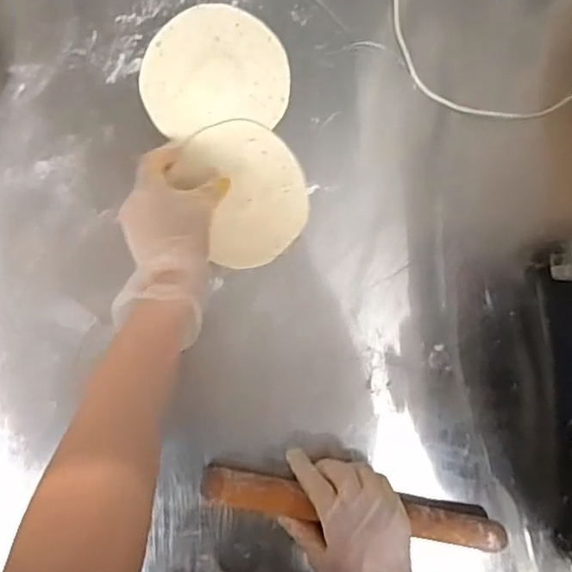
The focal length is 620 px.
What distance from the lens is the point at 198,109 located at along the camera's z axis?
55.0cm

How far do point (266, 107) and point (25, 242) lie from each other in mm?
248

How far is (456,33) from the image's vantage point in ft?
2.991

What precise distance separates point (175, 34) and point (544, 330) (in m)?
0.557

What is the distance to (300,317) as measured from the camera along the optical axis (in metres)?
0.832

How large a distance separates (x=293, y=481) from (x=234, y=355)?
0.122 m

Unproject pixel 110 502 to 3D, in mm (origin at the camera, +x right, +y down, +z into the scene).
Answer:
(-102, 123, 365)

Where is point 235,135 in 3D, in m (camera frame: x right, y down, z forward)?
(-0.048, -0.140, 0.552)

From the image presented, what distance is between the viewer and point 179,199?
489 millimetres

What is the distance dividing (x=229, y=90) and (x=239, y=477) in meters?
0.347

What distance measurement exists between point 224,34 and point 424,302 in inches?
18.64

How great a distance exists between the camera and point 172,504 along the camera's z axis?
1.850 ft

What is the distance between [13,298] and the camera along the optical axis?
0.530 m

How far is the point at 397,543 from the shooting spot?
55.1 centimetres

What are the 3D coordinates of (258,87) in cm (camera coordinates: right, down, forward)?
(-2.7, -18.7, 55.8)

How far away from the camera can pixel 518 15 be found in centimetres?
82.6

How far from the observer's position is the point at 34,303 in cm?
53.6
